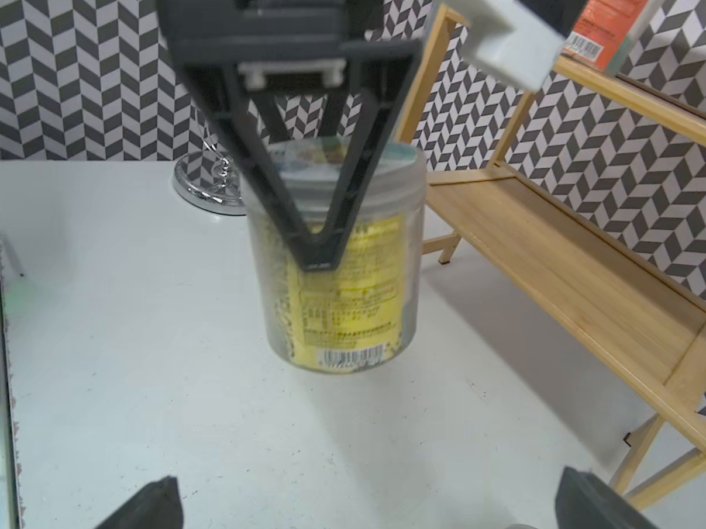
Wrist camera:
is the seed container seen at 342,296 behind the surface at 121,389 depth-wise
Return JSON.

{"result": false}

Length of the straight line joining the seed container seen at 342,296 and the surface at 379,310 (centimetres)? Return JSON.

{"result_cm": 1.9}

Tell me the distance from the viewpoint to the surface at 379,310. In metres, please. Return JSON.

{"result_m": 0.170}

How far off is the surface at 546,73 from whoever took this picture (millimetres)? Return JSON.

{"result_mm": 159}

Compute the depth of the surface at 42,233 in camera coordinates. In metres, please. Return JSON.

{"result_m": 0.418}

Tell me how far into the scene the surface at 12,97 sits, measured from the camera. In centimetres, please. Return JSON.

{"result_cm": 49.8}

